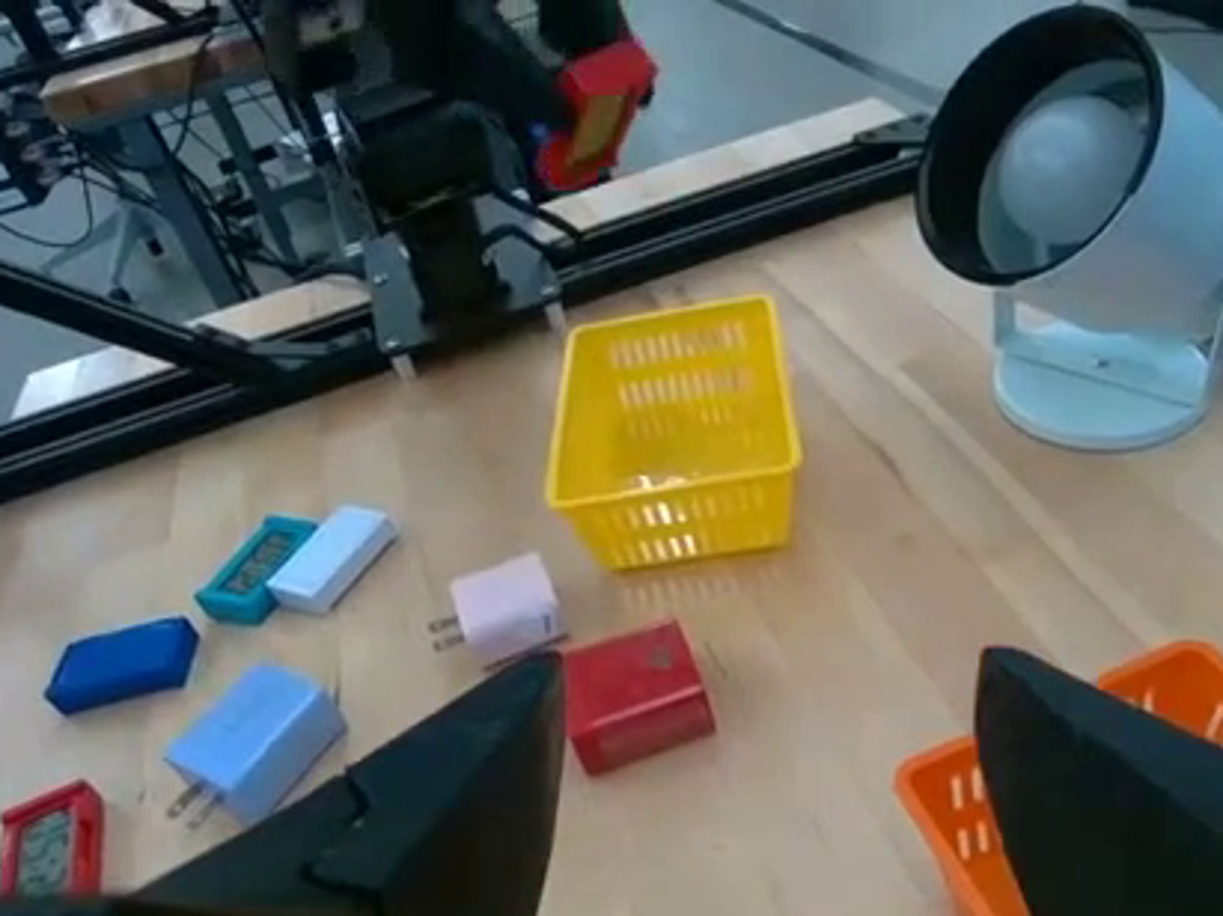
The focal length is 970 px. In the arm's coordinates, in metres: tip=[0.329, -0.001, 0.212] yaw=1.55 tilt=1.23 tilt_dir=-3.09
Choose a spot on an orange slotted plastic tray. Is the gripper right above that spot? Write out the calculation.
Orange slotted plastic tray: pixel (1179, 682)
Where the gripper would land: below the picture
Offset right in the picture ≈ 0.109 m
Offset up in the picture ≈ 0.129 m
Picture right, in the arm's axes = (cos(yaw), sin(yaw)) = (cos(1.55), sin(1.55)) = (0.021, 1.000)
Picture up, in the arm's axes = (-sin(yaw), cos(yaw)) = (-1.000, 0.021)
Move = offset right · picture right + offset up · picture up = 0.109 · (0.021, 1.000) + 0.129 · (-1.000, 0.021) = (-0.127, 0.112) m
Goal = tip + move = (0.329, -0.001) + (-0.127, 0.112) = (0.202, 0.111) m
Length of the move = √((-0.127)² + 0.112²) = 0.169 m
Lined up (within 0.02 m)? 0.169 ≥ 0.02, so no
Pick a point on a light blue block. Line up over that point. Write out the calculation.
Light blue block: pixel (266, 730)
Where the gripper would land: below the picture
Offset right in the picture ≈ -0.229 m
Offset up in the picture ≈ 0.174 m
Picture right, in the arm's axes = (cos(yaw), sin(yaw)) = (cos(1.55), sin(1.55)) = (0.021, 1.000)
Picture up, in the arm's axes = (-sin(yaw), cos(yaw)) = (-1.000, 0.021)
Move = offset right · picture right + offset up · picture up = -0.229 · (0.021, 1.000) + 0.174 · (-1.000, 0.021) = (-0.179, -0.225) m
Goal = tip + move = (0.329, -0.001) + (-0.179, -0.225) = (0.150, -0.226) m
Length of the move = √((-0.179)² + (-0.225)²) = 0.288 m
Lined up before the move (within 0.02 m)? 0.288 ≥ 0.02, so no
